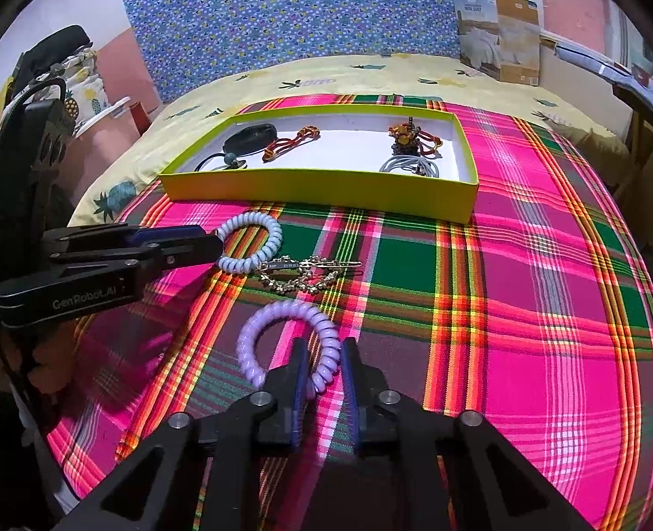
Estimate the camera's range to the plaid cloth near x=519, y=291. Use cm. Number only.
13.2

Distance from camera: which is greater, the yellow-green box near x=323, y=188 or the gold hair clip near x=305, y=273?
yellow-green box

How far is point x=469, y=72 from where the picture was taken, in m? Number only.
0.917

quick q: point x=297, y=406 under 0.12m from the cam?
yes

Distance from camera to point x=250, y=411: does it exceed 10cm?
no

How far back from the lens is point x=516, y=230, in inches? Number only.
6.4

